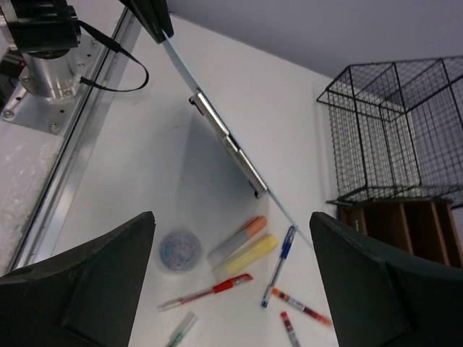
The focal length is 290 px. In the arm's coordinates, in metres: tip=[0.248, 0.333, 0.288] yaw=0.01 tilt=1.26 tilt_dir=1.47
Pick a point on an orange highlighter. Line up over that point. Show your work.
Orange highlighter: at (238, 239)
Where the gripper would land: (168, 266)
Gap right in the image: about 0.109 m
Gap up in the image: about 0.046 m
Image right, in the arm's axes = (cos(yaw), sin(yaw)) = (cos(0.01), sin(0.01)) = (1.000, 0.010)
Image up, in the arm's axes = (-sin(yaw), cos(yaw)) = (-0.010, 1.000)
Move = gap right * image right + gap up * image up = 0.109 * (1.000, 0.010) + 0.046 * (-0.010, 1.000) = (0.109, 0.047) m
Target = tip + move = (0.248, 0.333) + (0.109, 0.047) = (0.357, 0.380) m
Length of the move = sqrt(0.109^2 + 0.047^2) = 0.119 m
Lined up before moving (within 0.02 m)? 0.119 >= 0.02, so no
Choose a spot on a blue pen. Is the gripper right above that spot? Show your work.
Blue pen: at (281, 262)
Where the gripper would land: (168, 266)
Gap right in the image: about 0.189 m
Gap up in the image: about 0.013 m
Image right, in the arm's axes = (cos(yaw), sin(yaw)) = (cos(0.01), sin(0.01)) = (1.000, 0.010)
Image up, in the arm's axes = (-sin(yaw), cos(yaw)) = (-0.010, 1.000)
Move = gap right * image right + gap up * image up = 0.189 * (1.000, 0.010) + 0.013 * (-0.010, 1.000) = (0.189, 0.015) m
Target = tip + move = (0.248, 0.333) + (0.189, 0.015) = (0.437, 0.348) m
Length of the move = sqrt(0.189^2 + 0.015^2) = 0.190 m
Lined up (within 0.02 m)? 0.190 >= 0.02, so no
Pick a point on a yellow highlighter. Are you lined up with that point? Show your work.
Yellow highlighter: at (249, 254)
Where the gripper would land: (168, 266)
Gap right in the image: about 0.128 m
Gap up in the image: about 0.023 m
Image right, in the arm's axes = (cos(yaw), sin(yaw)) = (cos(0.01), sin(0.01)) = (1.000, 0.010)
Image up, in the arm's axes = (-sin(yaw), cos(yaw)) = (-0.010, 1.000)
Move = gap right * image right + gap up * image up = 0.128 * (1.000, 0.010) + 0.023 * (-0.010, 1.000) = (0.128, 0.024) m
Target = tip + move = (0.248, 0.333) + (0.128, 0.024) = (0.376, 0.357) m
Length of the move = sqrt(0.128^2 + 0.024^2) = 0.130 m
Lined up (within 0.02 m)? 0.130 >= 0.02, so no
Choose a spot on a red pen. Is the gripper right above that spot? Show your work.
Red pen: at (213, 290)
Where the gripper would land: (168, 266)
Gap right in the image: about 0.073 m
Gap up in the image: about -0.029 m
Image right, in the arm's axes = (cos(yaw), sin(yaw)) = (cos(0.01), sin(0.01)) = (1.000, 0.010)
Image up, in the arm's axes = (-sin(yaw), cos(yaw)) = (-0.010, 1.000)
Move = gap right * image right + gap up * image up = 0.073 * (1.000, 0.010) + (-0.029) * (-0.010, 1.000) = (0.073, -0.028) m
Target = tip + move = (0.248, 0.333) + (0.073, -0.028) = (0.321, 0.305) m
Length of the move = sqrt(0.073^2 + (-0.028)^2) = 0.078 m
Lined up (within 0.02 m)? 0.078 >= 0.02, so no
